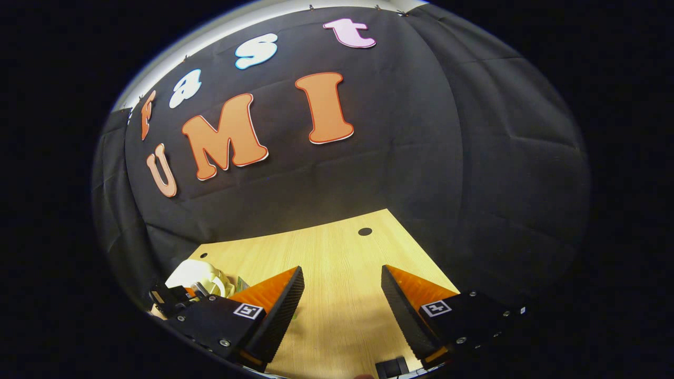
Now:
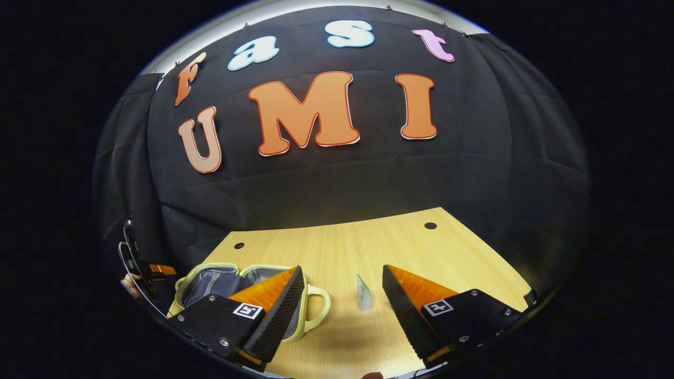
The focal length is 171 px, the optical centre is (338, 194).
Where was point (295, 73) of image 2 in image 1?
[211, 104]
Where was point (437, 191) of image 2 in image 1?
[374, 193]
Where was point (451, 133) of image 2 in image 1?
[375, 127]
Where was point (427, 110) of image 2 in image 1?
[337, 109]
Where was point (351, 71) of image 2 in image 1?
[253, 91]
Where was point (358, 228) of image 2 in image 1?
[293, 236]
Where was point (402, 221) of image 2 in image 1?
[337, 228]
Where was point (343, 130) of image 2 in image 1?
[252, 149]
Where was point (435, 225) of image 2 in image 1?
[370, 230]
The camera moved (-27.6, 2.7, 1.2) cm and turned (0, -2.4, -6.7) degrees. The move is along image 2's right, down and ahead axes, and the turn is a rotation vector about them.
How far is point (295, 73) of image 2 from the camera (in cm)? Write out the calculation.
Same point in image 1: (211, 104)
Lens distortion: too large to triangulate
Estimated depth ~ 43.3 cm
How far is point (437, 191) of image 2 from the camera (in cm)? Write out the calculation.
Same point in image 1: (374, 193)
Lens distortion: too large to triangulate
Estimated depth ~ 68.0 cm
